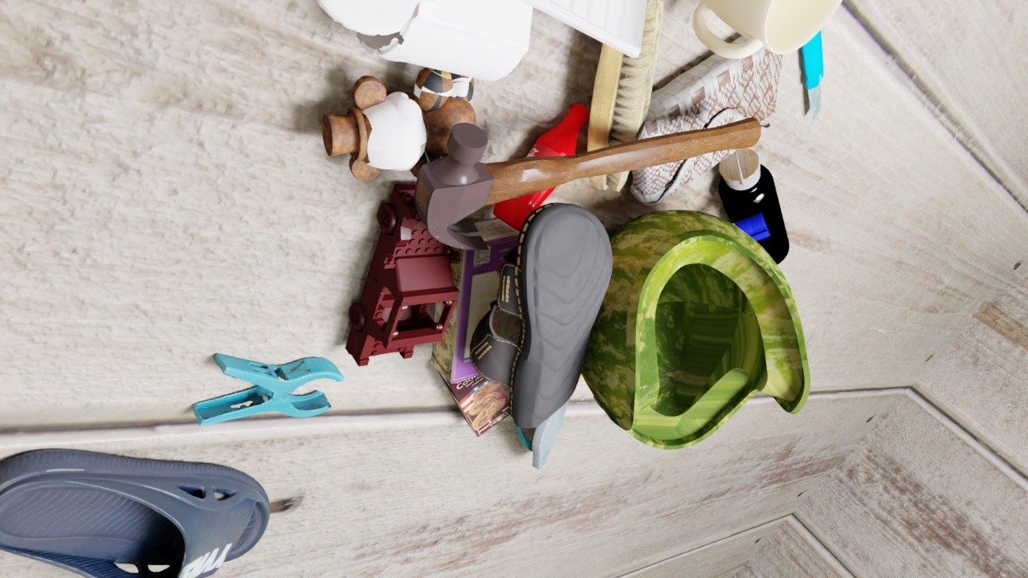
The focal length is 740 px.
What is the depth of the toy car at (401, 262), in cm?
61.7
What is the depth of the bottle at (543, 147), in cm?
63.5
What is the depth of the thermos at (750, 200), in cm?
87.6
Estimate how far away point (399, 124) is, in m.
0.482
